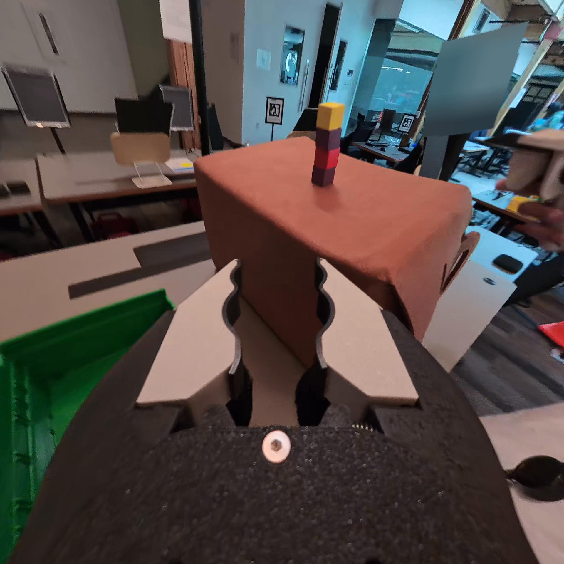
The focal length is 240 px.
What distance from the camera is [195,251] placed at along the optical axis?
2.180 feet

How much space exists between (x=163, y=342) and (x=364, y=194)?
1.103 feet

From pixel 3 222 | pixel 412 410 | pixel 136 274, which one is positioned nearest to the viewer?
pixel 412 410

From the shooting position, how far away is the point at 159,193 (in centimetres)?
170.0

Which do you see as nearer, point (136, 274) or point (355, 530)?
point (355, 530)

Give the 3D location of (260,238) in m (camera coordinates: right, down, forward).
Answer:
(-0.030, -0.062, 0.335)

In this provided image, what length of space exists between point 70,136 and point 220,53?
3123 millimetres

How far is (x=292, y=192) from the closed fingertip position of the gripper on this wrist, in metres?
0.22

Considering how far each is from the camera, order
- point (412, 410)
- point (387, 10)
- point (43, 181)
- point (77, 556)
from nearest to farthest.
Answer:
point (77, 556) → point (412, 410) → point (43, 181) → point (387, 10)

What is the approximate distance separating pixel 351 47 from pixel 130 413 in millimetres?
7173

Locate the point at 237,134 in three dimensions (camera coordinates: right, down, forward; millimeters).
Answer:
(-918, -3072, 4914)

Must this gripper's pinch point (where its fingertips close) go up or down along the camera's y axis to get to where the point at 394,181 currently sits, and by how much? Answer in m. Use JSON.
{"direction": "up", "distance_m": 0.144}

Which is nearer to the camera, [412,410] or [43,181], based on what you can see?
[412,410]

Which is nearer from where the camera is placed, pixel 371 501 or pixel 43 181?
pixel 371 501

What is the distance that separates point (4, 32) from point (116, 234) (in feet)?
18.64

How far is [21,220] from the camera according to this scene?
7.191 ft

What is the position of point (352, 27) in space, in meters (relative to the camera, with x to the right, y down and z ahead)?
(1.412, -5.102, 4.749)

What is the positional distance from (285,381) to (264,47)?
223.91 inches

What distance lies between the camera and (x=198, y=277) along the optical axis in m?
0.59

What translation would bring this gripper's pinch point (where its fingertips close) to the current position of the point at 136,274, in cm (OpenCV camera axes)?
(-35.0, -0.4, 41.5)

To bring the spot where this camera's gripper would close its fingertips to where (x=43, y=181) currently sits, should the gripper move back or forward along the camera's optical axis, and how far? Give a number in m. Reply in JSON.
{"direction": "forward", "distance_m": 1.309}

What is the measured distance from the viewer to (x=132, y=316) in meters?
0.40

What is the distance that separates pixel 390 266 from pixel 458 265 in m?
0.30

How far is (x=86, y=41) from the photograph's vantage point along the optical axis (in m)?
4.66

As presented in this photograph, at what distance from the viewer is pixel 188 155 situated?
2153 mm

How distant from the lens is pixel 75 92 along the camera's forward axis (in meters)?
4.98

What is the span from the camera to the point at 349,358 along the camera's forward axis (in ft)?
0.24
